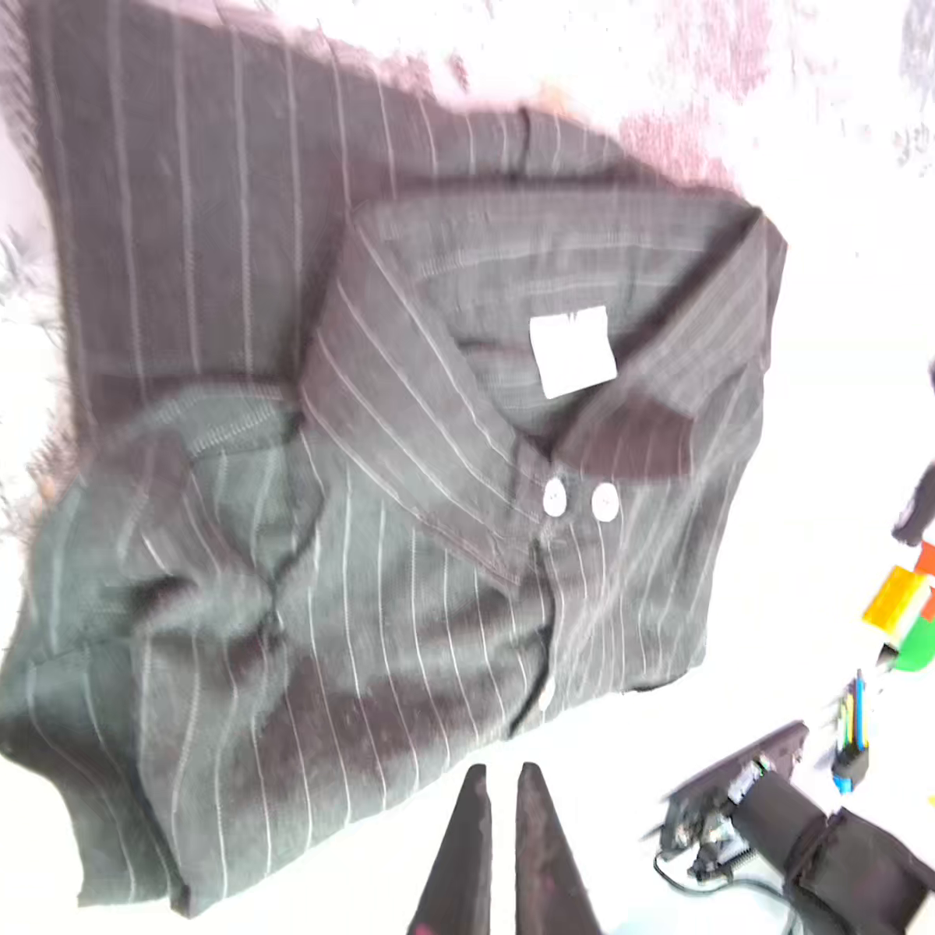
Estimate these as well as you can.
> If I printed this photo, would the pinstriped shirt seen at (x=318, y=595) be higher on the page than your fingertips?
Yes.
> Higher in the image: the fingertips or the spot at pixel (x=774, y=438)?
The spot at pixel (x=774, y=438) is higher in the image.
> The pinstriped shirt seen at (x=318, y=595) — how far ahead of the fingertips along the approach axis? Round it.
About 7 centimeters along the axis.
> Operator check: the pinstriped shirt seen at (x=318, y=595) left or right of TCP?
Left, no doubt.
